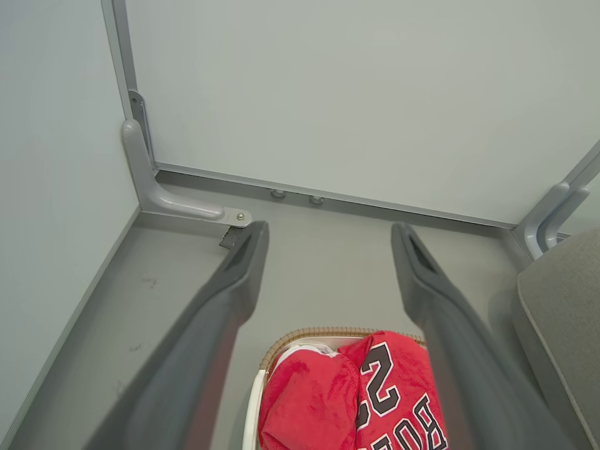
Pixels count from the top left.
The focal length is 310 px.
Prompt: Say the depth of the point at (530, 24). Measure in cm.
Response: About 45.1 cm from the camera.

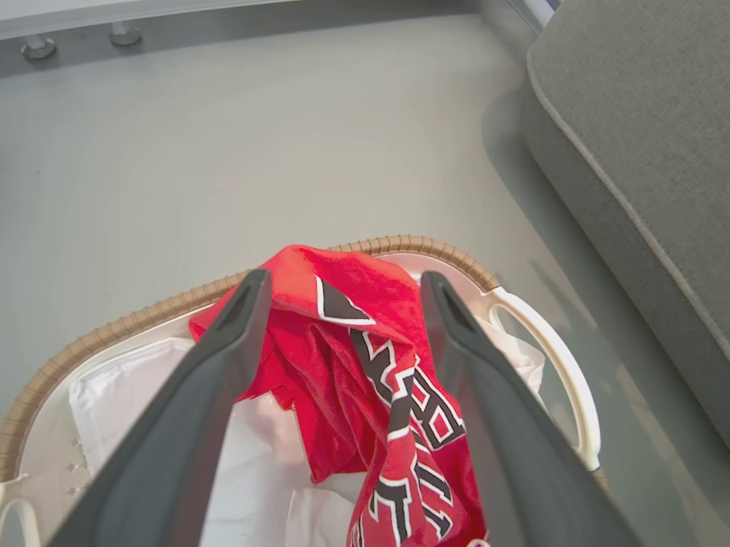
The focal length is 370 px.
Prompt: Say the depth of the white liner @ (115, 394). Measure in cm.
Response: About 20.1 cm from the camera.

